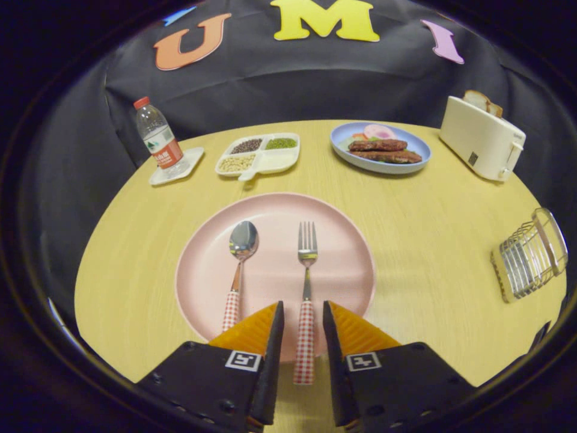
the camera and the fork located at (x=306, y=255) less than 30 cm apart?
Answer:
Yes.
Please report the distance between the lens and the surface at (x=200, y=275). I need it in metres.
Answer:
0.20 m.
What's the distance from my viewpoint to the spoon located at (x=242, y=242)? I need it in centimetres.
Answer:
22 cm.
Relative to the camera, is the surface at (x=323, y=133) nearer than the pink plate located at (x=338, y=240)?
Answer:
No.
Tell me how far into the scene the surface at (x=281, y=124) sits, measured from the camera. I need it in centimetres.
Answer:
52 cm.
